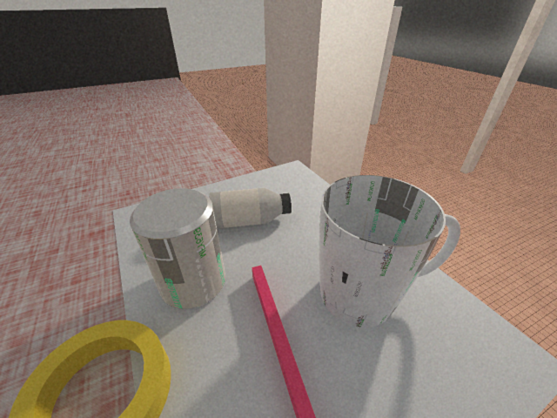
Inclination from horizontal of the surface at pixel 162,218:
0 degrees
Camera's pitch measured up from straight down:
53 degrees
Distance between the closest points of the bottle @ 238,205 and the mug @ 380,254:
9.6 cm
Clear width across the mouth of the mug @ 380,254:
9.7 cm
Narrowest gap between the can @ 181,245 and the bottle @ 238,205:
4.2 cm
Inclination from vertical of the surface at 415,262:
3 degrees
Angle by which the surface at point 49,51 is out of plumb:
0 degrees
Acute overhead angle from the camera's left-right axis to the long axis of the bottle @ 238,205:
9 degrees
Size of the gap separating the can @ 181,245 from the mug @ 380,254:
10.0 cm
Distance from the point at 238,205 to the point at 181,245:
13.9 cm
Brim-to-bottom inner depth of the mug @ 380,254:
11.7 cm
